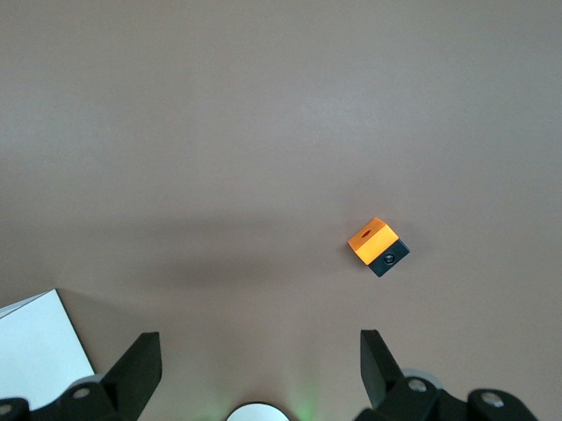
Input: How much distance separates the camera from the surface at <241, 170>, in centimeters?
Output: Its depth is about 63.4 centimeters.
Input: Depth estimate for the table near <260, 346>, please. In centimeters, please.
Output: Roughly 69.0 centimeters from the viewpoint.
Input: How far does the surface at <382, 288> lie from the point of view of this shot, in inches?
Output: The depth is 26.2 inches.
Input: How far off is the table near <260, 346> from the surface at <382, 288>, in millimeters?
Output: The distance is about 273 millimeters.
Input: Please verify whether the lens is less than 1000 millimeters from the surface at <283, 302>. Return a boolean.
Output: True
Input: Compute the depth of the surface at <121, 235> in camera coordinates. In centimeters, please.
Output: The surface at <121, 235> sits about 65.7 centimeters away.
